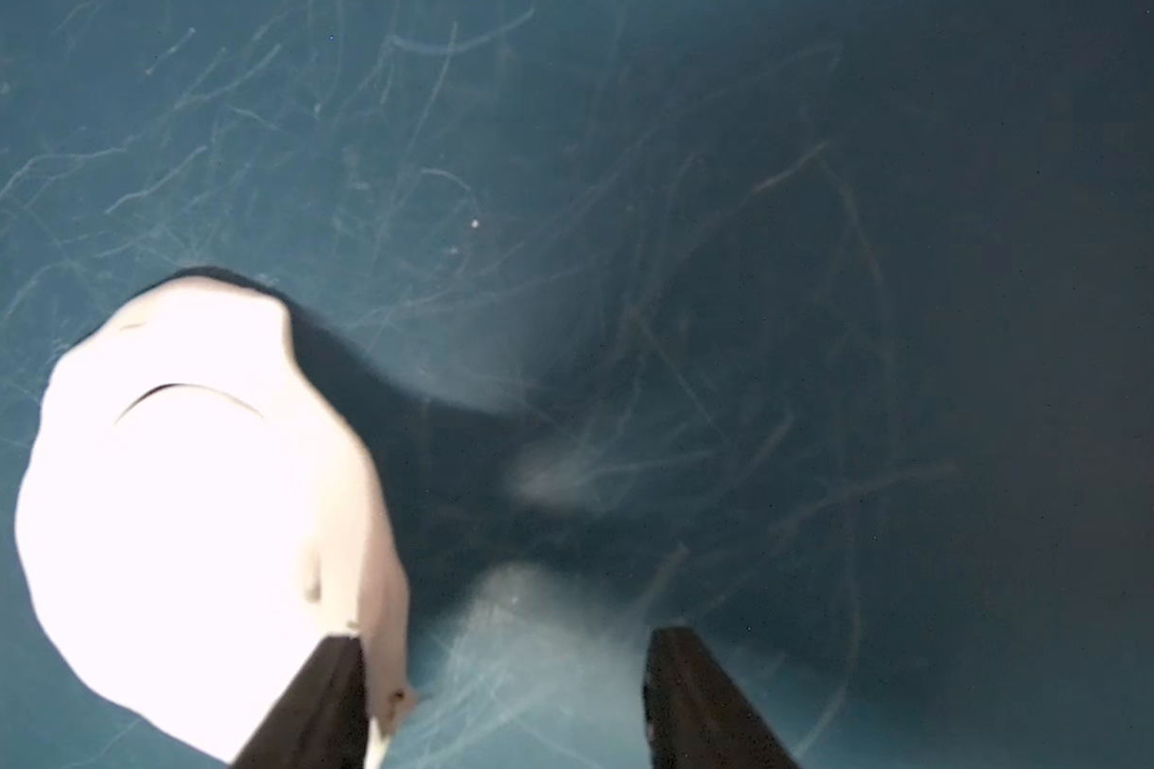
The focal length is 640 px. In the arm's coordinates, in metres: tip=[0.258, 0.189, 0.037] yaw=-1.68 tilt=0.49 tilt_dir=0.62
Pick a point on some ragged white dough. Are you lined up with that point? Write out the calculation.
Ragged white dough: at (204, 532)
Going straight down, the gripper lands at: (543, 607)
Gap right in the picture ≈ -0.071 m
Gap up in the picture ≈ 0.005 m
Picture right, in the arm's axes = (cos(yaw), sin(yaw)) = (cos(-1.68), sin(-1.68)) = (-0.109, -0.994)
Picture up, in the arm's axes = (-sin(yaw), cos(yaw)) = (0.994, -0.109)
Move = gap right · picture right + gap up · picture up = -0.071 · (-0.109, -0.994) + 0.005 · (0.994, -0.109) = (0.013, 0.070) m
Goal = tip + move = (0.258, 0.189) + (0.013, 0.070) = (0.271, 0.259) m
Distance to move = √(0.013² + 0.070²) = 0.071 m
Lined up (within 0.02 m)? 0.071 ≥ 0.02, so no
